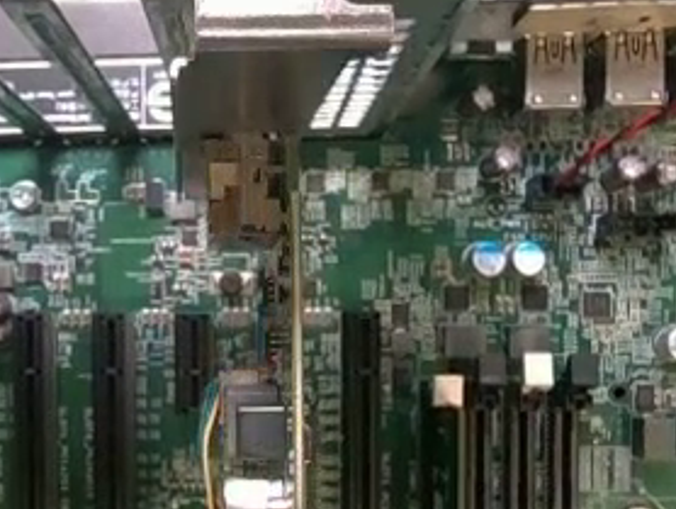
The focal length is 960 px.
[request] Where along the depth axis is the spot at <543, 18>, counting from the camera? Tell me briefly.
[reply] 22.2 cm or so.
[request] Is distance camera to the spot at <319, 259> smaller than 20 cm? Write 1 for yes and 0 for no.
[reply] 0
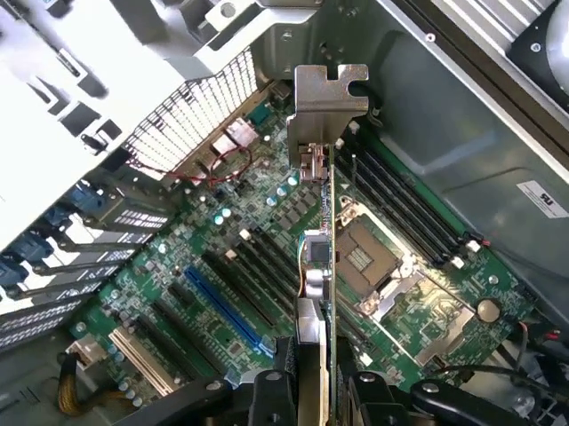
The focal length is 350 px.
[request] Where along the depth axis is the green motherboard at <212, 257>, counting from the camera? Tell me briefly.
[reply] 31.0 cm or so.
[request] Is distance camera to the CPU socket at <364, 257> smaller than 56 cm? Write 1 for yes and 0 for no.
[reply] 1
